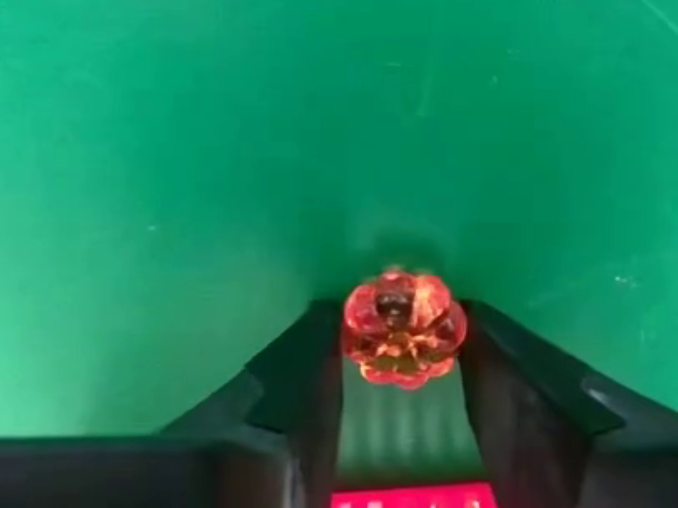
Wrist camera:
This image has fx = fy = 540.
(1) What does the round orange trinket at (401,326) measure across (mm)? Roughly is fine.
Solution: 22 millimeters
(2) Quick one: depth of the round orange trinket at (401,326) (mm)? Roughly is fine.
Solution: 97 millimeters
